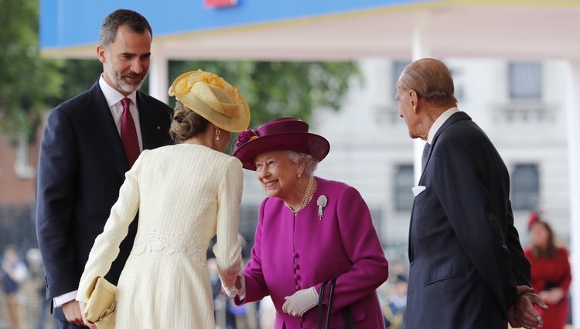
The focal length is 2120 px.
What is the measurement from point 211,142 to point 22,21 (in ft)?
101

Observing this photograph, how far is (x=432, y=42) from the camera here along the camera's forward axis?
68.5 ft

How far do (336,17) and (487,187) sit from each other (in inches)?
309

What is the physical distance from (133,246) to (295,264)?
52.3 inches

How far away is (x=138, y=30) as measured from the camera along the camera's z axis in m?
8.91

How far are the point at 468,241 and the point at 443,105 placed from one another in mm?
730

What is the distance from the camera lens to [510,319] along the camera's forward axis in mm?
8828

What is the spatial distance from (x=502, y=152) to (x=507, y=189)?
5246 cm

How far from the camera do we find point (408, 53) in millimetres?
23328

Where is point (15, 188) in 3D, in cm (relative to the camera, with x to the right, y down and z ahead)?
(-721, 63, 5572)

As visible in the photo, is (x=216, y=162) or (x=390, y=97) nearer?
(x=216, y=162)

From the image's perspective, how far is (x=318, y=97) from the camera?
4950 centimetres

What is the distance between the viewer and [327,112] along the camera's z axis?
6425 centimetres

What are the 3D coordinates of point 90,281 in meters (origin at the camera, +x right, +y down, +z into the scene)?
(-0.76, 0.44, 8.03)

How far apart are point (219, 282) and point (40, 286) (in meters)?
9.93

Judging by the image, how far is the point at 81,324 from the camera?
8.60m

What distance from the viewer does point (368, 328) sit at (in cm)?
942

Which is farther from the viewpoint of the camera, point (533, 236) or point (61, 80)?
point (61, 80)

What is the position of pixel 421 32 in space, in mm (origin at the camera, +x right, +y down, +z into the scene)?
(1081, -1084, 17469)

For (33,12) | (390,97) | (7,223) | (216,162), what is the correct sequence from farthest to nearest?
(390,97) → (7,223) → (33,12) → (216,162)

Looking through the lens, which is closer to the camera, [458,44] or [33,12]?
[458,44]

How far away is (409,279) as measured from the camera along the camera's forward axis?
28.9 ft

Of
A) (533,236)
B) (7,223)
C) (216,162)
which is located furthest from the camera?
(7,223)
